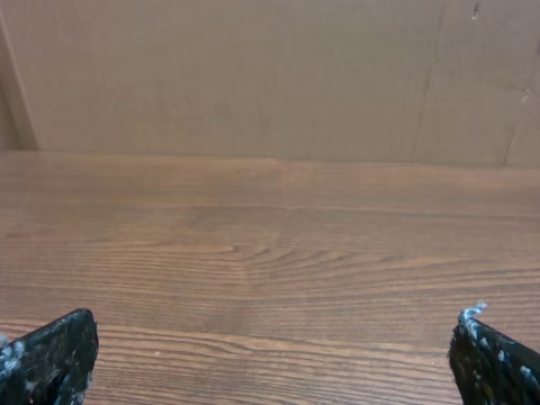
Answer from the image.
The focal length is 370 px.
Input: Compute the depth of the point at (424, 352) in camera coordinates. (Unit: inches)
Output: 11.1
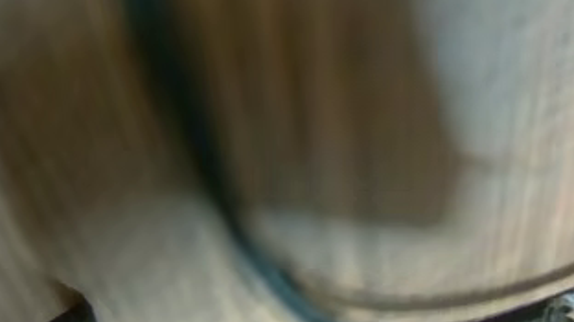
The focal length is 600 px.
Input: Compute the depth of the point at (8, 157) in camera coordinates. (Unit: inches)
Output: 3.1
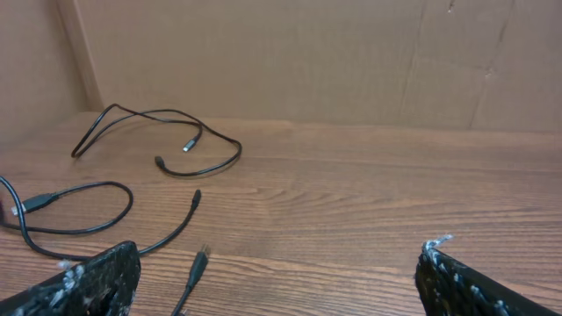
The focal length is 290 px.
Input: Compute the depth of the cardboard wall at (306, 61) in camera coordinates. (Unit: inches)
Output: 22.1
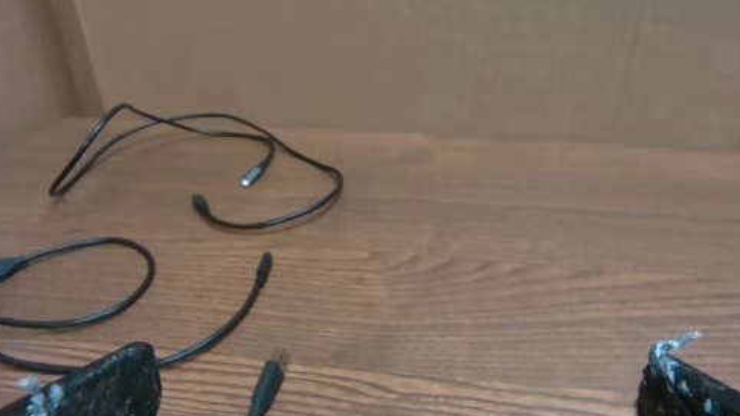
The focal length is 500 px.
Input: Compute the depth of the brown cardboard wall at (528, 29) in camera coordinates. (Unit: inches)
Output: 21.1
